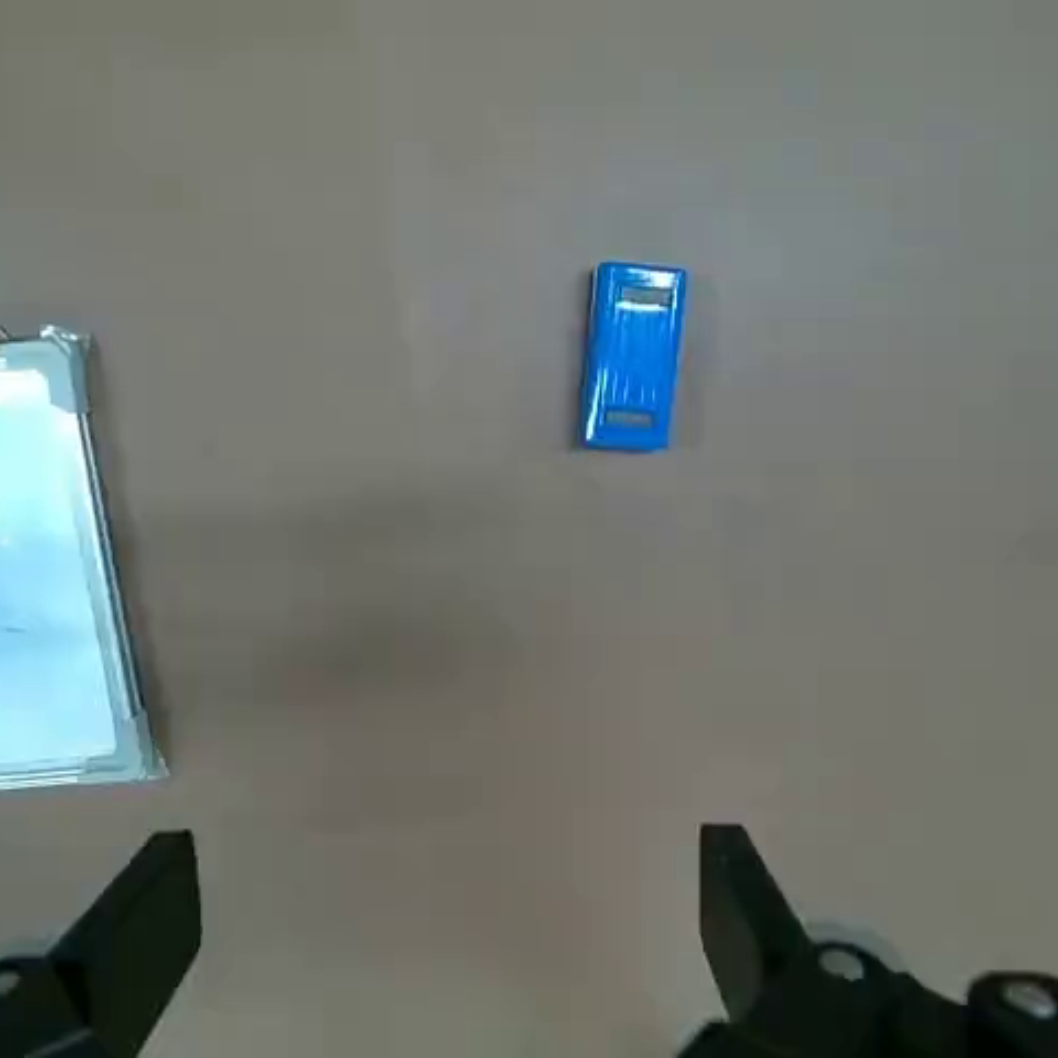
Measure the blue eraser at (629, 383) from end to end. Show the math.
Physical size ≈ 10.7 cm
Edge pixels: (623, 448), (642, 266)
Size in the image = √((642 − 623)² + (448 − 266)²) = 183 px
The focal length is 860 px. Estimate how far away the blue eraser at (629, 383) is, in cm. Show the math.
Distance = focal length × physical size ÷ size in the image = 860 × 10.7 ÷ 183 = 50.3 cm
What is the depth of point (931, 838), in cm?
59.8
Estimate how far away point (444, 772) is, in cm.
59.0
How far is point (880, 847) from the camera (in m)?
0.60
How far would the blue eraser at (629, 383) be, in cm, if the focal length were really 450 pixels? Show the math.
Distance = focal length × physical size ÷ size in the image = 450 × 10.7 ÷ 183 = 26.3 cm
